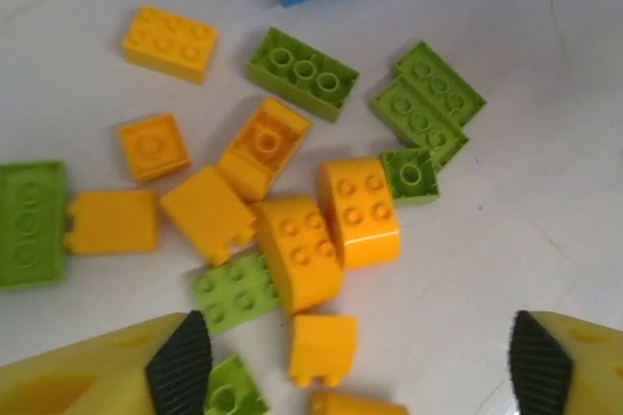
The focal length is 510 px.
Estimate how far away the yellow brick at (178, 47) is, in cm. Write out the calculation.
Actual size ≈ 4.9 cm
Endpoints: (128, 30), (211, 58)
Size in the image = √((211 - 128)² + (58 - 30)²) = 88 px
Depth = focal length · actual size / size in the image = 510 · 4.9 / 88 = 28.4 cm
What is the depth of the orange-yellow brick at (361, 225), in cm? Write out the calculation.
Actual size ≈ 5.7 cm
Endpoints: (346, 160), (371, 264)
Size in the image = √((371 - 346)² + (264 - 160)²) = 107 px
Depth = focal length · actual size / size in the image = 510 · 5.7 / 107 = 27.2 cm
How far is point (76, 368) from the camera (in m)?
0.07
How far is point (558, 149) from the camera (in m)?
0.36
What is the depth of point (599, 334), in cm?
7.8
